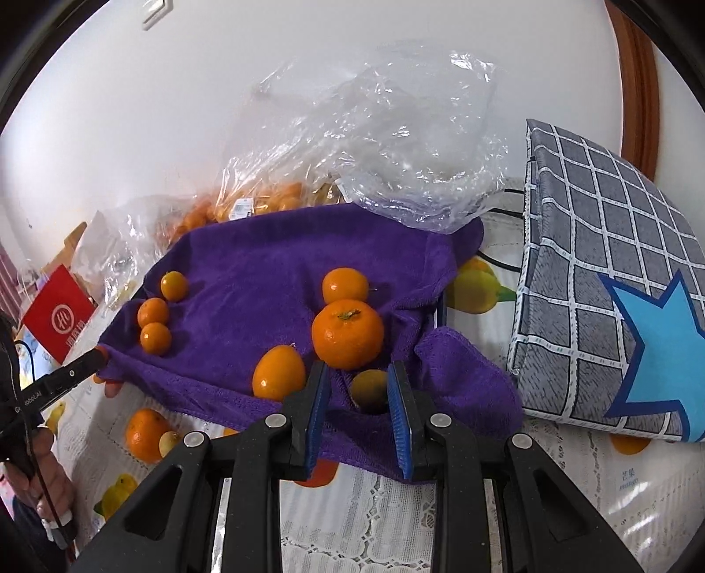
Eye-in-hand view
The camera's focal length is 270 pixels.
**I want to know how far the large orange at x=348, y=333 is from the camera.**
The depth is 14.6 cm.

**Which is closer to the camera if you compare the purple towel at x=265, y=265 and the brownish-green kiwi at x=369, y=390?**
The brownish-green kiwi is nearer the lens.

**From where this photo was taken, how far away is point x=252, y=417?**
It's 12.5 cm away.

**the depth at the oval orange at x=279, y=373?**
That's 14.1 cm.

